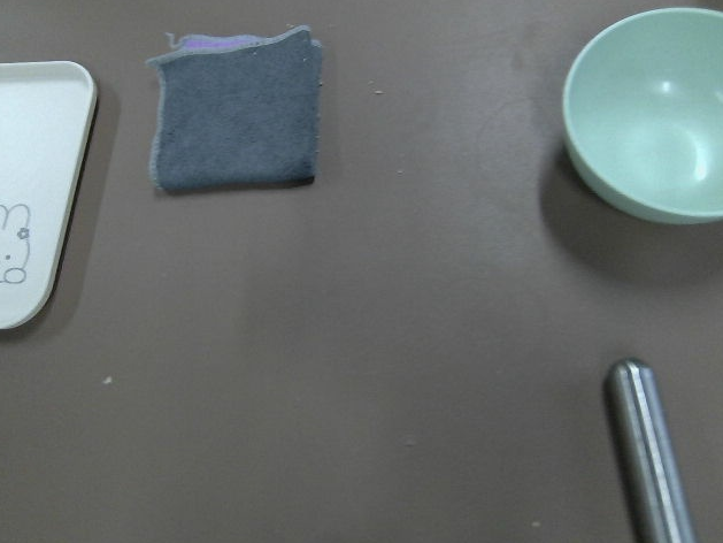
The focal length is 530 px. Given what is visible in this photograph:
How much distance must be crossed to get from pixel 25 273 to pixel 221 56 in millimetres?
219

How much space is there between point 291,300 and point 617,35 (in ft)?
0.855

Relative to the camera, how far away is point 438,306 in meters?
0.341

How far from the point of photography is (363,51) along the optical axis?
405mm

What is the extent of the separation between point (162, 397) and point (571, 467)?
257 mm

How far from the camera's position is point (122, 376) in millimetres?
359

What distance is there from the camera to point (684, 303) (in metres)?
0.319

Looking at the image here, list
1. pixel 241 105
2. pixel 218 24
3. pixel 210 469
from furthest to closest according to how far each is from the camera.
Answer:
1. pixel 218 24
2. pixel 241 105
3. pixel 210 469

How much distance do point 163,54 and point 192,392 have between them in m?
0.263

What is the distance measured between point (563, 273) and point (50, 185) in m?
0.382

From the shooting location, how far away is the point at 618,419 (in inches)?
11.60

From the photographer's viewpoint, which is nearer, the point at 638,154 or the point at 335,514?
the point at 335,514

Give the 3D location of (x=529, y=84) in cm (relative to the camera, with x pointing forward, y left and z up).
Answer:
(37.6, -11.9, 13.2)

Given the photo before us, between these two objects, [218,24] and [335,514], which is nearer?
[335,514]

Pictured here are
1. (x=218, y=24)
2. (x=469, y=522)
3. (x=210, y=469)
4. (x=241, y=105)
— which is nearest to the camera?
(x=469, y=522)

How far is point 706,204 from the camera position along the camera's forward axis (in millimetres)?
317

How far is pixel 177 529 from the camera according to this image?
0.325m

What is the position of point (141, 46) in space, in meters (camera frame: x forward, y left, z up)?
(0.439, 0.182, 0.186)

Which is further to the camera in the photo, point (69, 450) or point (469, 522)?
point (69, 450)

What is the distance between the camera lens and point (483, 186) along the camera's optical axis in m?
0.359

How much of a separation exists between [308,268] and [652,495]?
237mm

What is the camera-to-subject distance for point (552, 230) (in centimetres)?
34.4

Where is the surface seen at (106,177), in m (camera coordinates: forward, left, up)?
(0.407, 0.196, 0.072)
